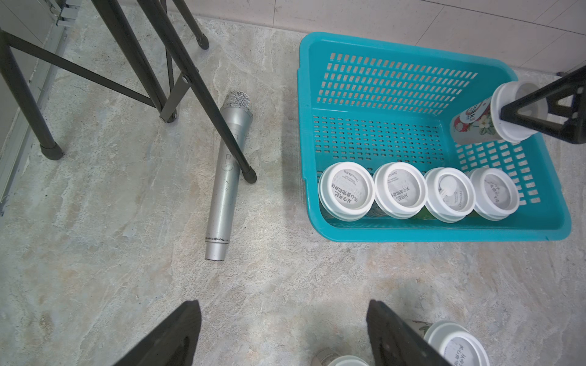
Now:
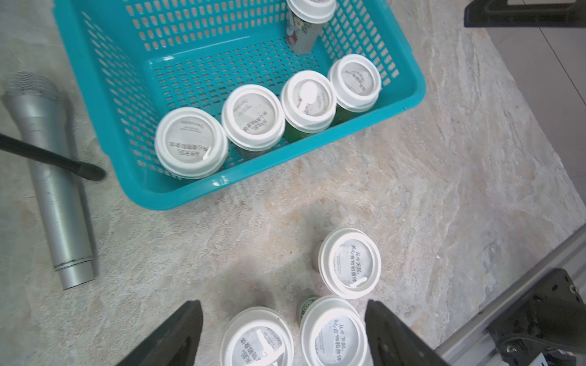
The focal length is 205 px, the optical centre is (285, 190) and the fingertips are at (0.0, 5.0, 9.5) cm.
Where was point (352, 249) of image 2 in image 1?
[459, 349]
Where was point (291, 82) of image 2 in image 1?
[438, 172]
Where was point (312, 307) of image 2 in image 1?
out of view
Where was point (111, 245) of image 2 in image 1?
[240, 237]
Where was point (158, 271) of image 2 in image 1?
[266, 277]
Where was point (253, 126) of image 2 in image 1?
[398, 196]
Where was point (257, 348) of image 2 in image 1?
out of view
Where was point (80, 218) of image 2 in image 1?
[232, 207]
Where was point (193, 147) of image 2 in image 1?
[347, 194]
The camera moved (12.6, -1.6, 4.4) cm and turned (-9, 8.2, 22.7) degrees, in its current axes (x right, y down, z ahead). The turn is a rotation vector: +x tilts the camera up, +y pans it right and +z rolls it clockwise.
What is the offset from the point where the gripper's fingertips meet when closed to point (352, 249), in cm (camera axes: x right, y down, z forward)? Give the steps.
Same point in image 1: (459, 349)
Lens distortion: small
Without the rotation = (459, 349) rotated by (9, -8.2, -22.7) degrees = (437, 232)
Disparity in x = 437 − 352 = 85 px
Pixels from centre = 437 − 285 = 152 px
Depth = (focal length × move right − pixels from centre × move ahead) / disparity = (205 × 12.6 − 152 × 4.4) / 85 = (2583 − 668.8) / 85 = 1914.2 / 85 = 22.5 cm
Right of the camera ≈ 7.3 cm
Down from the camera ≈ 6.1 cm
Offset = (right, down, depth) − fingertips = (7.3, 6.1, 22.5) − (0.0, 5.0, 9.5) = (7.3, 1.1, 13.0) cm
Would closing now pinch that exact spot? no
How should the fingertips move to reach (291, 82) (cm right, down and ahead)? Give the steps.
Same point in image 1: (438, 172)
Lens distortion: small
Without the rotation = (438, 172) rotated by (9, -8.2, -22.7) degrees = (379, 92)
Disparity in x = 379 − 291 = 88 px
Pixels from centre = 379 − 285 = 94 px
Depth = (focal length × move right − pixels from centre × move ahead) / disparity = (205 × 12.6 − 94 × 4.4) / 88 = (2583 − 413.6) / 88 = 2169.4 / 88 = 24.7 cm
Right of the camera ≈ 0.6 cm
Down from the camera ≈ -12.2 cm
Offset = (right, down, depth) − fingertips = (0.6, -12.2, 24.7) − (0.0, 5.0, 9.5) = (0.6, -17.2, 15.2) cm
Would closing now pinch that exact spot? no
